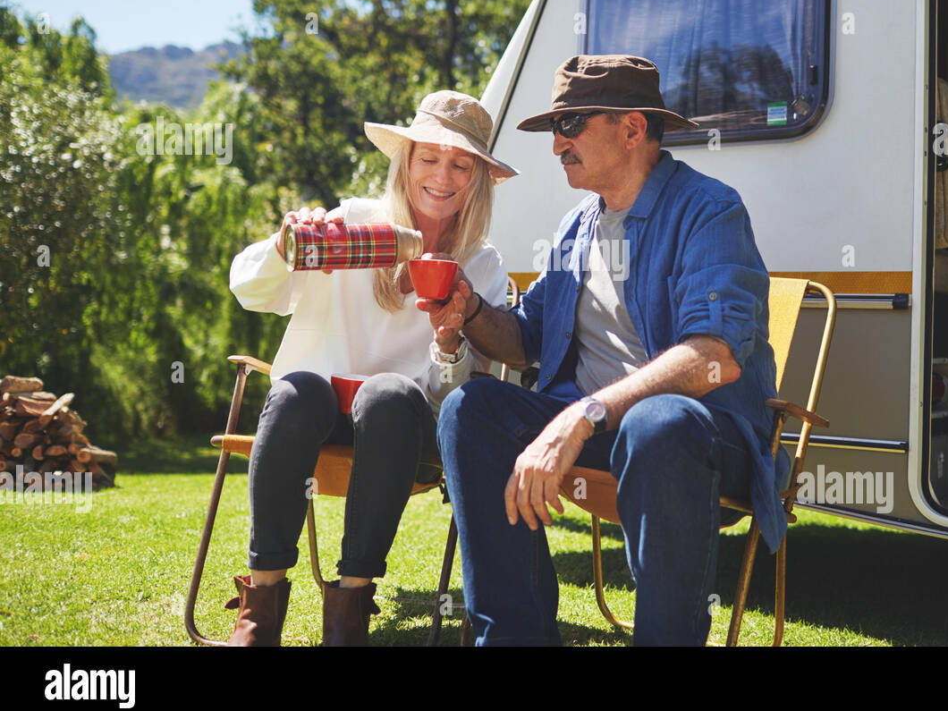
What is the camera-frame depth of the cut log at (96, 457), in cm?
581.2
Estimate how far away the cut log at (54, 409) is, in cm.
579.7
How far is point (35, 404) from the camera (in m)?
5.809
